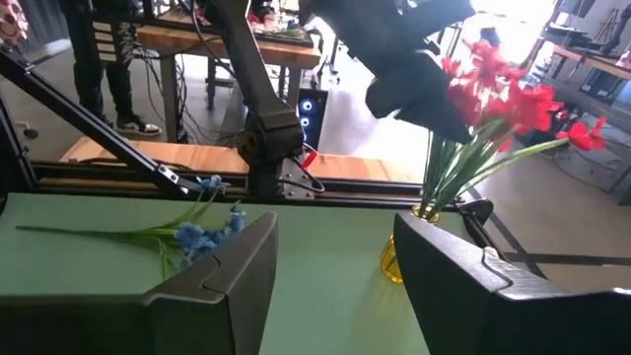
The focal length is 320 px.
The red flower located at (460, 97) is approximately 24 mm in width.
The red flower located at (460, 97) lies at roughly 303 mm from the camera.
